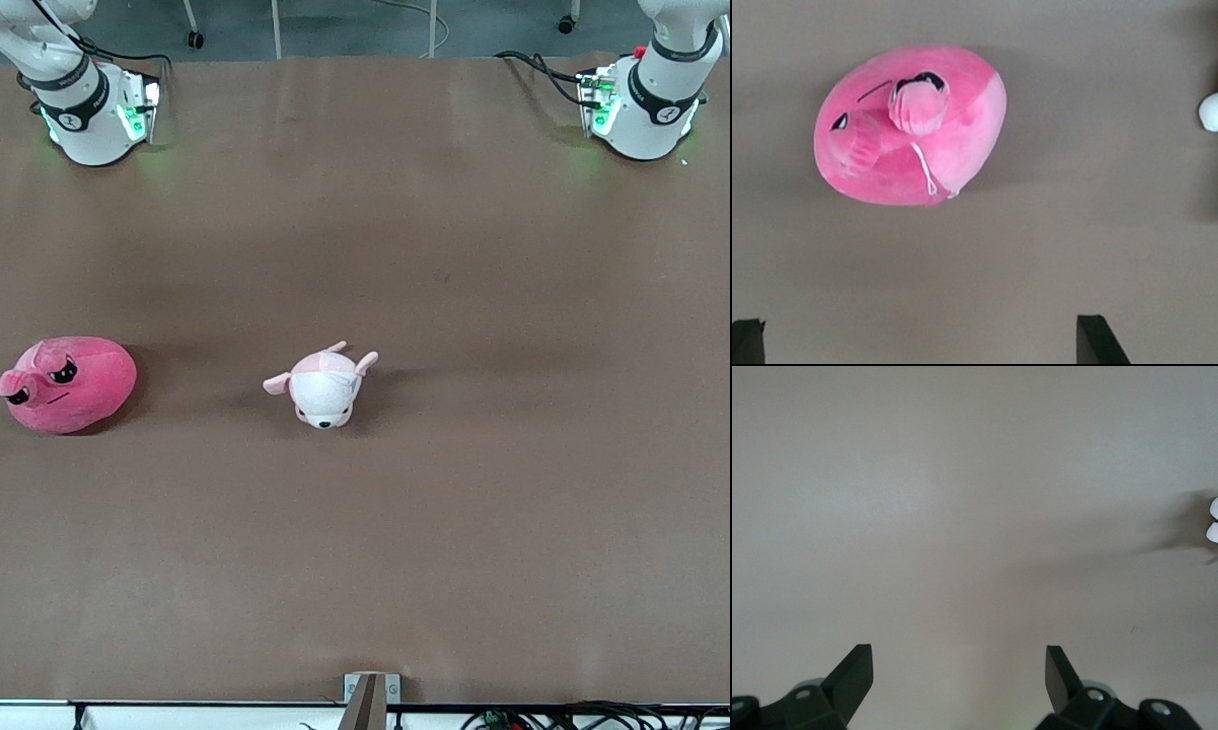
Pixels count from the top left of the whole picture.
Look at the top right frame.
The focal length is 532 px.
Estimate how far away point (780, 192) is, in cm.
60.7
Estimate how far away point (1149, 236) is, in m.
0.589
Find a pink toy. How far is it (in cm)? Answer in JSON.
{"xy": [910, 125], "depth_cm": 38.7}
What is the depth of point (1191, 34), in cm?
53.5
